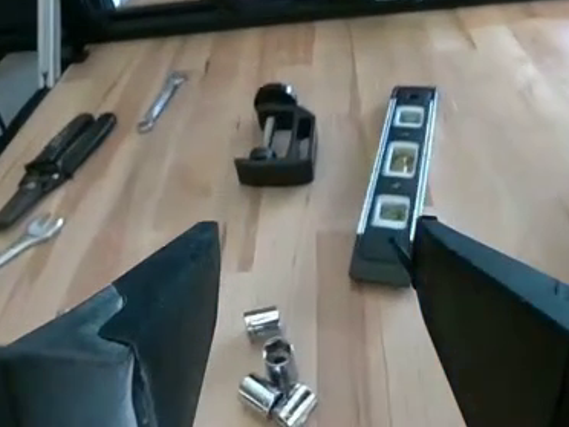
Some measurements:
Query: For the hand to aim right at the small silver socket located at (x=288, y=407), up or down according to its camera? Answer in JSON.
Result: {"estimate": "down"}
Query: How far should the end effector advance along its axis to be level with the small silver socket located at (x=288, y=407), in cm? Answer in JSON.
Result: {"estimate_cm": 10.0}
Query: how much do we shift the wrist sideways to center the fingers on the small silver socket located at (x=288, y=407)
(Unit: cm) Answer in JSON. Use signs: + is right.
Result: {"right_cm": -0.3}
